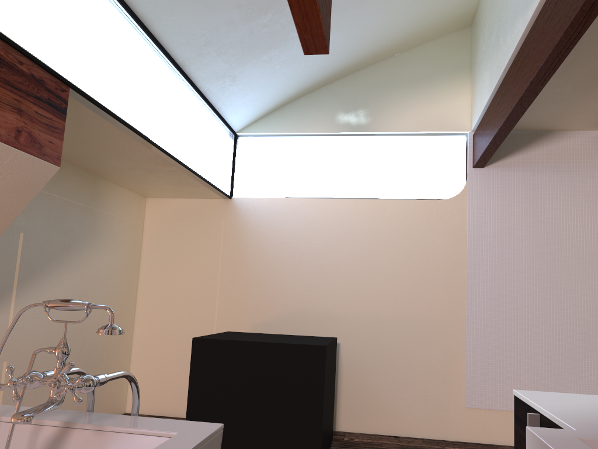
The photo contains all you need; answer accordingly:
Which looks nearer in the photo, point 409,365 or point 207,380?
point 207,380

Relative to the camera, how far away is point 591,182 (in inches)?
164

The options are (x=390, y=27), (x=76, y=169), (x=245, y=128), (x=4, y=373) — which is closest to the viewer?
(x=4, y=373)

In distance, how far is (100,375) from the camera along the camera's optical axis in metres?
1.44

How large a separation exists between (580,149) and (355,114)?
6.11 feet

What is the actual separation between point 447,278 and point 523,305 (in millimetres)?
620

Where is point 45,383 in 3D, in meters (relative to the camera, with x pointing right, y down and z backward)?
(-0.68, 0.37, -1.38)

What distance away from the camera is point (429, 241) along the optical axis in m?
4.29

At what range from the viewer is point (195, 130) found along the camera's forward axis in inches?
151

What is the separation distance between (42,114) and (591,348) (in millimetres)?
4027

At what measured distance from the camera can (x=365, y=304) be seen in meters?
4.30

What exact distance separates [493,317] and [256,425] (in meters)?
2.10

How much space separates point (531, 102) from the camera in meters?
2.92

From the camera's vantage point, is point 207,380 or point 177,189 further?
point 177,189

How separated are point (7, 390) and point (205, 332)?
1.70 metres

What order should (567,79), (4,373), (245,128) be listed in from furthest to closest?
1. (245,128)
2. (567,79)
3. (4,373)

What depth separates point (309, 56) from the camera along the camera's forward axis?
4073mm

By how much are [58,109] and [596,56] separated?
2925 millimetres

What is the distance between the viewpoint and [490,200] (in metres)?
4.25

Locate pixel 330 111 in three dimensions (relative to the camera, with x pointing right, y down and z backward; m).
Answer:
(0.28, -1.19, -4.61)

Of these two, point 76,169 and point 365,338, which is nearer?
point 76,169

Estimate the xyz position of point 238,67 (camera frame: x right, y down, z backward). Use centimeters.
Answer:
(-44, -129, -377)

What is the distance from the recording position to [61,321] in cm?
141
